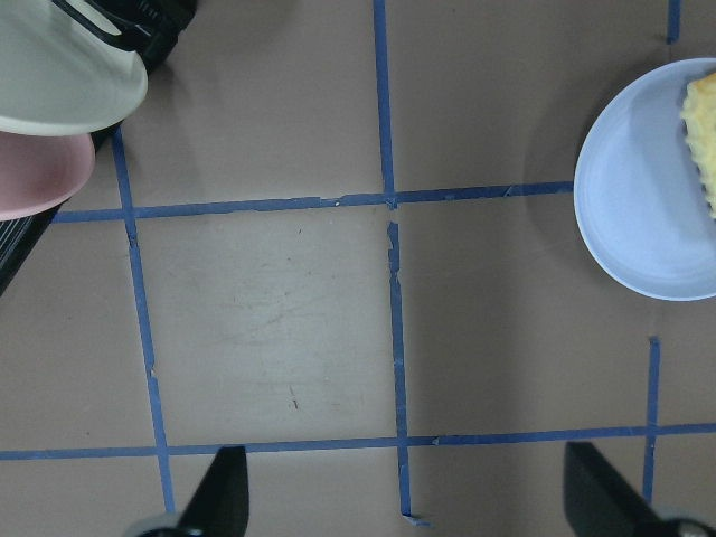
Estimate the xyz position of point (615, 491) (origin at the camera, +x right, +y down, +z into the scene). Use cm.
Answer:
(5.8, 5.1, 11.7)

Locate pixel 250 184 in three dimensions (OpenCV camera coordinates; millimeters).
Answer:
(-102, -76, 469)

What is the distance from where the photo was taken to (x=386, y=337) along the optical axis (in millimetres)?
495

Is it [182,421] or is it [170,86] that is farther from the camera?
[182,421]

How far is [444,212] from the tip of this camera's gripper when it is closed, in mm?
333

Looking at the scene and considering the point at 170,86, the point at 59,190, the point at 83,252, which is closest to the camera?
the point at 59,190

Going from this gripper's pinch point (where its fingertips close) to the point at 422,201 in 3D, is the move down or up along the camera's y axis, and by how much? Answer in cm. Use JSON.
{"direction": "up", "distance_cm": 11.8}

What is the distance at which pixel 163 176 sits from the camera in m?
0.470

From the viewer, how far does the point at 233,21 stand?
17.38 inches

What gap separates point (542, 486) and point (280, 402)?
276 millimetres

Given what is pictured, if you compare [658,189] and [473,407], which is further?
[473,407]

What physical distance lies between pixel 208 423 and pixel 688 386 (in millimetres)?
470

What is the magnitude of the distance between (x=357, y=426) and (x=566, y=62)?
386mm

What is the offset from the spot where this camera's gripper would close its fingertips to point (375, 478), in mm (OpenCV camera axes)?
(1, 155, 365)

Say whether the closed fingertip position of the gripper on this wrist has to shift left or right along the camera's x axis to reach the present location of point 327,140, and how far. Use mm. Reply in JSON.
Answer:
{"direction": "left", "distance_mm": 44}

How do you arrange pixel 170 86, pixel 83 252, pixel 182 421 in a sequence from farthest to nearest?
pixel 182 421 > pixel 83 252 > pixel 170 86

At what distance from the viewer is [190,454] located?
20.73 inches

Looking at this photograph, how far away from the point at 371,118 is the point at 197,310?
0.797 feet

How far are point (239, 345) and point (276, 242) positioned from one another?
0.355 ft

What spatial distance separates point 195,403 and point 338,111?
31.5 cm

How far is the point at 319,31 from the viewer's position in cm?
44.1

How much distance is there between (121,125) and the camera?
0.463 meters

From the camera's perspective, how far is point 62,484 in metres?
0.538

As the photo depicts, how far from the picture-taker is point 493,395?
503mm

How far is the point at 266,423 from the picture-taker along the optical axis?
1.696ft

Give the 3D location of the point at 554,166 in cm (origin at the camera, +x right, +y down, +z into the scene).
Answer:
(17.0, -9.0, 45.9)

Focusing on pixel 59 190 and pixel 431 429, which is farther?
pixel 431 429
